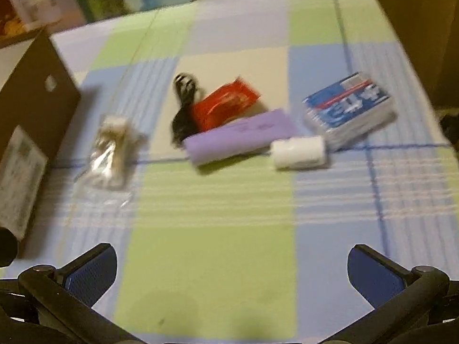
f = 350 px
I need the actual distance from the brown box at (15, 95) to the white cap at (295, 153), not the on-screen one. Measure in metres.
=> 0.291 metres
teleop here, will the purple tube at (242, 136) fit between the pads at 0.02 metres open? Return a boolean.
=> false
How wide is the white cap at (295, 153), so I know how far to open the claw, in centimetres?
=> 2.9 centimetres
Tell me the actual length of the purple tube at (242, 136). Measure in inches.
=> 4.5 inches
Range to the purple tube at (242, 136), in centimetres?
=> 33.9 centimetres
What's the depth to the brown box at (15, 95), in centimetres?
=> 31.6 centimetres
